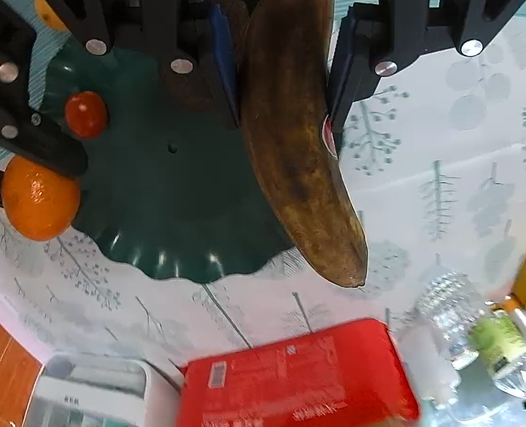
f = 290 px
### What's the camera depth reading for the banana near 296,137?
About 0.097 m.

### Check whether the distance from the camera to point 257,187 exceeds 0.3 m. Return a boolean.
False

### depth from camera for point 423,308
About 0.314 m.

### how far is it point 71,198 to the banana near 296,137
About 0.102 m.

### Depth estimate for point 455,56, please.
About 0.176 m.

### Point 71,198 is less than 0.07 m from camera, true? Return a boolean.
False

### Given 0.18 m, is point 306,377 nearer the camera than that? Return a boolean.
False

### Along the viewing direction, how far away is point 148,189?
About 0.229 m.

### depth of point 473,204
About 0.250 m.

